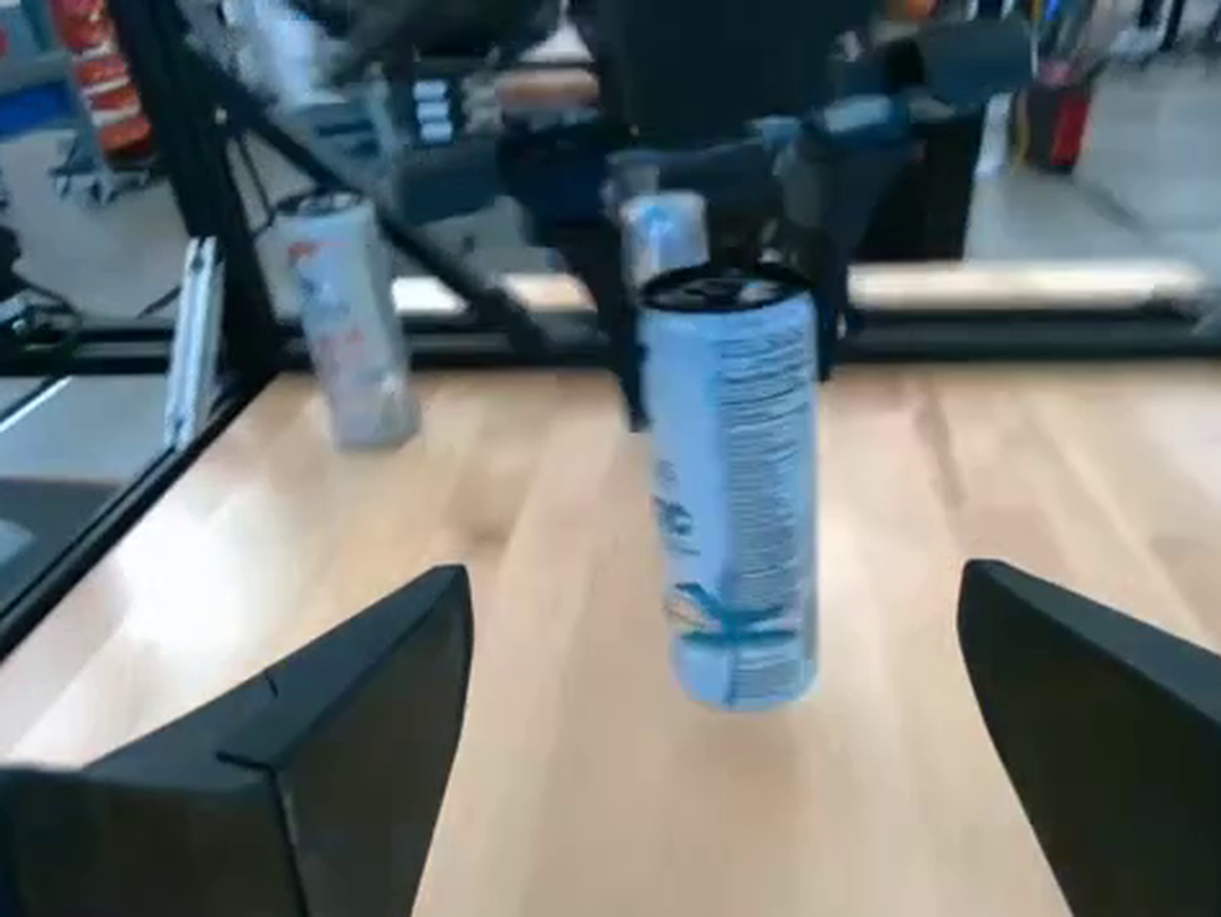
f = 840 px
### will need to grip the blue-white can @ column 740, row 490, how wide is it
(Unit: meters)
Somewhere near 0.051 m.

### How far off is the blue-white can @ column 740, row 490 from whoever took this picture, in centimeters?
25.7 cm or so.

